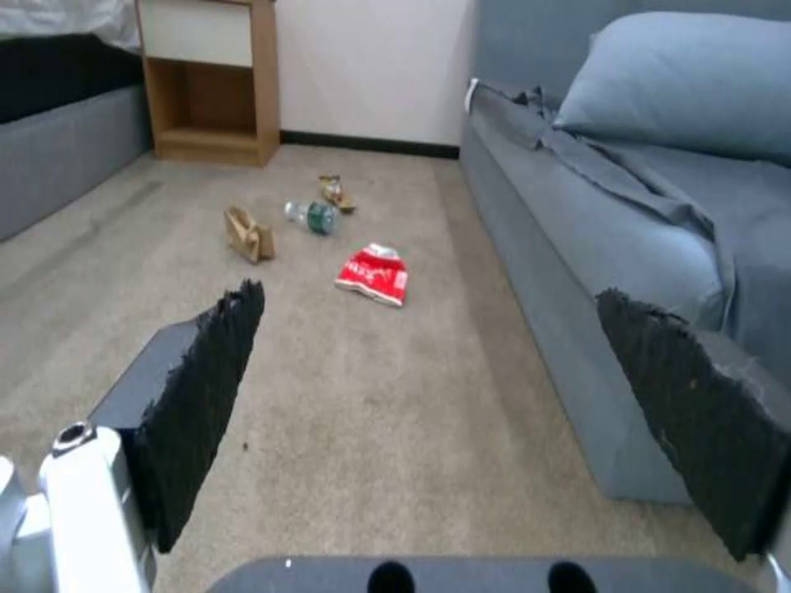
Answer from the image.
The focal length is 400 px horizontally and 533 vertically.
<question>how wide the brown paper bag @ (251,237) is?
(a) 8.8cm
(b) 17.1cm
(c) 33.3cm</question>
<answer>a</answer>
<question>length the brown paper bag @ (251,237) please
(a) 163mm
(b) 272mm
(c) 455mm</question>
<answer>a</answer>
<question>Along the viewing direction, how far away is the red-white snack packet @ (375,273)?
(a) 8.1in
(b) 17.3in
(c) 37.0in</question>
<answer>c</answer>
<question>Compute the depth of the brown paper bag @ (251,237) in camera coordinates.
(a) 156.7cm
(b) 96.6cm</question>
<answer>b</answer>
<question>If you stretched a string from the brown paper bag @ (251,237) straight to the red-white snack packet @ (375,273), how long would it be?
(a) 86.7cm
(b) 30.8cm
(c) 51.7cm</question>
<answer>b</answer>
